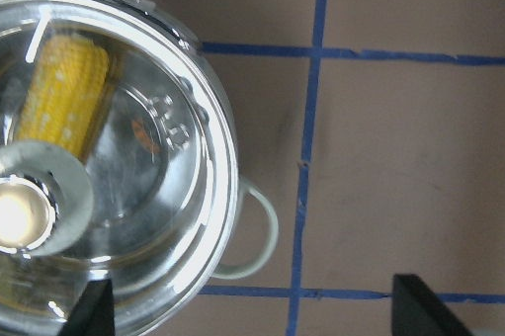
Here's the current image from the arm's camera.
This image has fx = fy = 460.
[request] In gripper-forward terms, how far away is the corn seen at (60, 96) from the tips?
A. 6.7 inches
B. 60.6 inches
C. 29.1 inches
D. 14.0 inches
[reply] A
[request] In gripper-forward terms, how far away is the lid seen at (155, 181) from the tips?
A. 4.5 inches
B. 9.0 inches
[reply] B
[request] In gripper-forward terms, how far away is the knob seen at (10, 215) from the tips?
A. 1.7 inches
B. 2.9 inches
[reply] B
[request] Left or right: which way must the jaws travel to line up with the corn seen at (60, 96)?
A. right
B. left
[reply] B
